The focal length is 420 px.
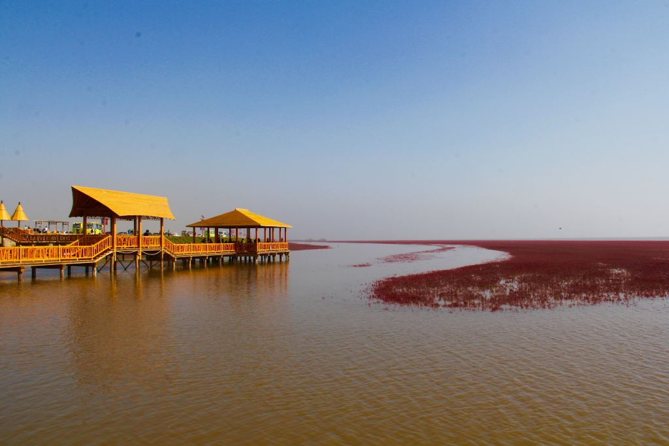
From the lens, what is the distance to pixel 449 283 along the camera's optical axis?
92.0ft

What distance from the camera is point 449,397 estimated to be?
28.7 ft

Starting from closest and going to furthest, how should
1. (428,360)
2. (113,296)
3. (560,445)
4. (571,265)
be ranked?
1. (560,445)
2. (428,360)
3. (113,296)
4. (571,265)

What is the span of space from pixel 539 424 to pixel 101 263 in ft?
140

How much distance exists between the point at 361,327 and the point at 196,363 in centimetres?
624

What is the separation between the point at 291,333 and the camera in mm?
14102

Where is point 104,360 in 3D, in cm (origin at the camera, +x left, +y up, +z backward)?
(606, -360, -1100)

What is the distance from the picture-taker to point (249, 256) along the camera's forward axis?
5172 centimetres

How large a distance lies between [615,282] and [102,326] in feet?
100.0

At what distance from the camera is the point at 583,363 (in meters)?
11.0

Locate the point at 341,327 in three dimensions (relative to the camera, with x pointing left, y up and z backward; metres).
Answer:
(-0.25, -3.77, -15.12)

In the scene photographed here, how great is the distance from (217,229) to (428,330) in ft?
135

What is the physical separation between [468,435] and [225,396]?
4.80m

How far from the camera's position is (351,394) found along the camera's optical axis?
888cm

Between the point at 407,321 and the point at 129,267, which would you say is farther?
the point at 129,267

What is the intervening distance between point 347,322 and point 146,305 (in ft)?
31.9

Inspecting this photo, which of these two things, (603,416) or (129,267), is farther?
(129,267)

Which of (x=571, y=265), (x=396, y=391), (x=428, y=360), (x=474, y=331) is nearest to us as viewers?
(x=396, y=391)

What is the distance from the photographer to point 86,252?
3123cm

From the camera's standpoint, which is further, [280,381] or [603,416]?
[280,381]

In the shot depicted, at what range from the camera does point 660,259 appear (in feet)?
169

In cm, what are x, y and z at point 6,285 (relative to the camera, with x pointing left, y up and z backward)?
(1991, -379, -2541)

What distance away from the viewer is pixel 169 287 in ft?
84.6
